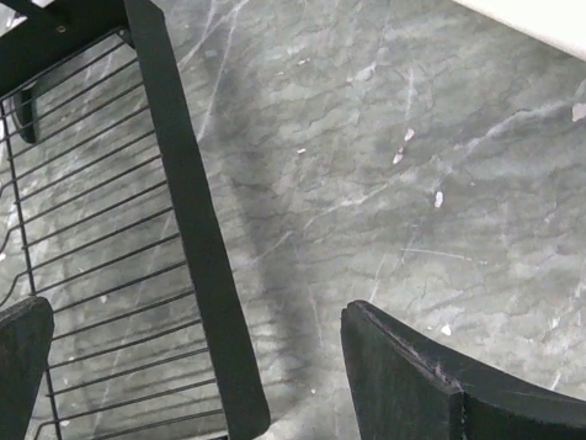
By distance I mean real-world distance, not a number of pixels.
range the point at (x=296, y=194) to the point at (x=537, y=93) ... 133 mm
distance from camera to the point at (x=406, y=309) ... 291 mm
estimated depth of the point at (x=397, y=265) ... 296 mm
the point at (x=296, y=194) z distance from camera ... 322 mm
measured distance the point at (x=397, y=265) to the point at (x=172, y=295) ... 142 mm
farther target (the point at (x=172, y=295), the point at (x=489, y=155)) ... the point at (x=172, y=295)
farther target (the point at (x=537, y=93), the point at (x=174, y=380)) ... the point at (x=174, y=380)
